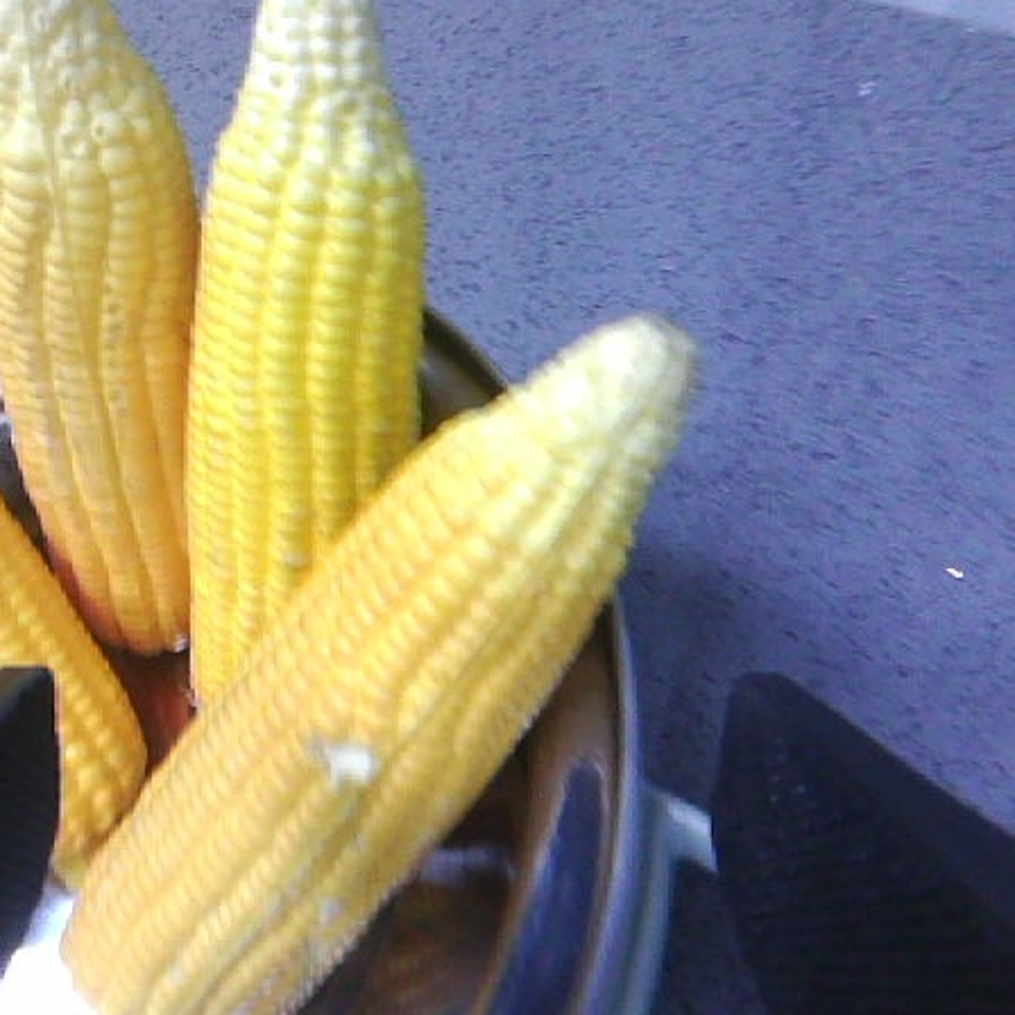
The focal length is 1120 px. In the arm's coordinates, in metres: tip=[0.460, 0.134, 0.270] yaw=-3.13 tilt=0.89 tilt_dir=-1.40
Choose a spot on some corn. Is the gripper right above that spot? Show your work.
Corn: pixel (386, 694)
Spot straight below the gripper: (489, 887)
Offset right in the image ≈ -0.014 m
Offset up in the image ≈ 0.026 m
Image right, in the arm's axes = (cos(yaw), sin(yaw)) = (cos(-3.13), sin(-3.13)) = (-1.000, -0.012)
Image up, in the arm's axes = (-sin(yaw), cos(yaw)) = (0.012, -1.000)
Move = offset right × image right + offset up × image up = -0.014 × (-1.000, -0.012) + 0.026 × (0.012, -1.000) = (0.014, -0.026) m
Target = tip + move = (0.460, 0.134) + (0.014, -0.026) = (0.474, 0.108) m
Length of the move = √(0.014² + (-0.026)²) = 0.030 m
Lined up (within 0.02 m)? 0.030 ≥ 0.02, so no
